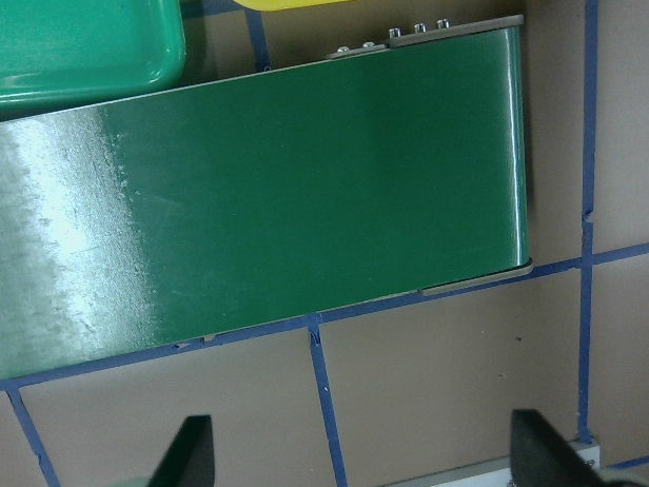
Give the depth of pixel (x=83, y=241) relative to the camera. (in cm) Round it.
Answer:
29 cm.
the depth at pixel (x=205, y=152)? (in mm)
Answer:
278 mm.
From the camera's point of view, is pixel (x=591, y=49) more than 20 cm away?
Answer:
Yes.
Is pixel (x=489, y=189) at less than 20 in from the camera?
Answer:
Yes.
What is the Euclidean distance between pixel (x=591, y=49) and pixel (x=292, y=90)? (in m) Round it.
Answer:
0.23 m.
